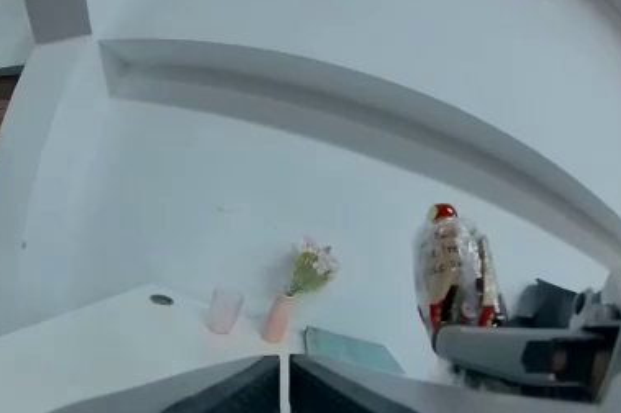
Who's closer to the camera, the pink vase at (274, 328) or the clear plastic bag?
clear plastic bag
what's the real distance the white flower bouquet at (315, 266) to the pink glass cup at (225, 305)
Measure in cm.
23.2
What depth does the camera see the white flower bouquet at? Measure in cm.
58.0
